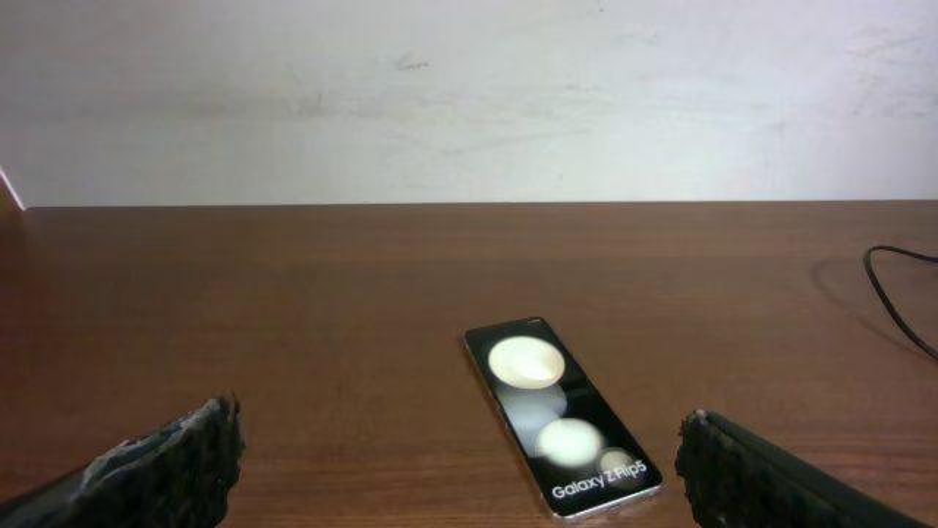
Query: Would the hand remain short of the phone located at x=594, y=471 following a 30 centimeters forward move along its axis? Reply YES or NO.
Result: NO
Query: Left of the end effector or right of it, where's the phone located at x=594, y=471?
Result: Pretty sure it's right.
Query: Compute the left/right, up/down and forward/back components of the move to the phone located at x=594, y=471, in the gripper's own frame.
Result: Go 7.3 centimeters right, 15.7 centimeters down and 12.4 centimeters forward.
